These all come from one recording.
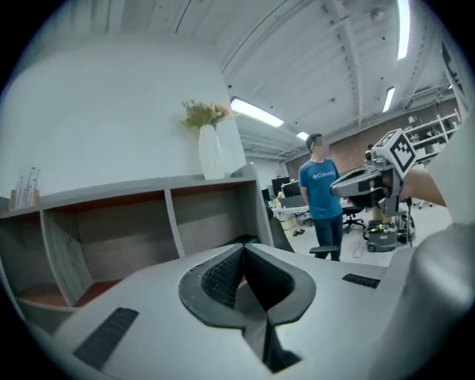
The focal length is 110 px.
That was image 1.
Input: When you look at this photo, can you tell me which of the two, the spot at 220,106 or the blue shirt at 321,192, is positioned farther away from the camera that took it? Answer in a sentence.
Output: The blue shirt at 321,192, it's more distant.
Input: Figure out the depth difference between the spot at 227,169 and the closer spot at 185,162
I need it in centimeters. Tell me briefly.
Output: Close to 10.0 cm.
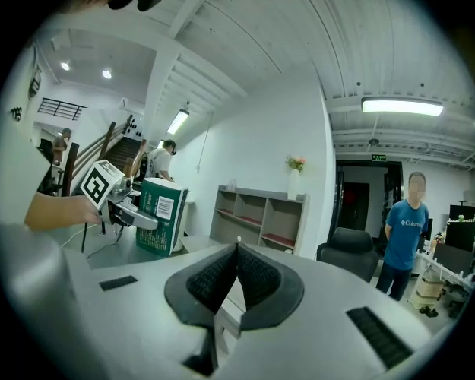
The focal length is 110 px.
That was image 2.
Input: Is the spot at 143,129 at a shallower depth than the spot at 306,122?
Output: no
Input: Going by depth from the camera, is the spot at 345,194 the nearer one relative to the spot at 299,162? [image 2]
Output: no
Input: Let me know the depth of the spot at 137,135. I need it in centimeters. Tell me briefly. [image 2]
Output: Maybe 355.0 cm.
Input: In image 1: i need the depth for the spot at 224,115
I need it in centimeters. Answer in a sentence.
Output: Its depth is about 37.7 cm.
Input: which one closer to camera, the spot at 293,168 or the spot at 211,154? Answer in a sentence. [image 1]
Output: That's the spot at 211,154.
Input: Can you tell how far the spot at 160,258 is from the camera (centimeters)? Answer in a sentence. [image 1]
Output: That's 26.2 cm.
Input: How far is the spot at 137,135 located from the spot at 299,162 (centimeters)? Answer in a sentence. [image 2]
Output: It comes to 571.0 cm.
